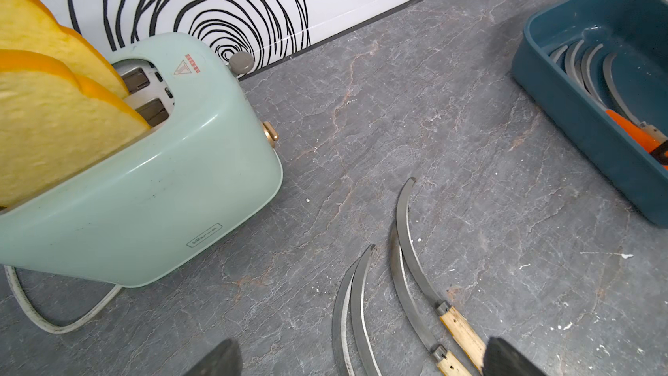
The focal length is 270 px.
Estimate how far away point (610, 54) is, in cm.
45.6
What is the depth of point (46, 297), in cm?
31.5
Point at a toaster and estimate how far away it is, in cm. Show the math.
Pixel: (136, 214)
Opposite edges: (74, 277), (232, 74)
Size in pixels = sqrt((232 - 74)**2 + (277 - 74)**2) = 257 px
Real size ~ 22.1 cm
Distance = focal length * real size / size in pixels = 270 * 22.1 / 257 = 23.2 cm
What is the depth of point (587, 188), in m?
0.373
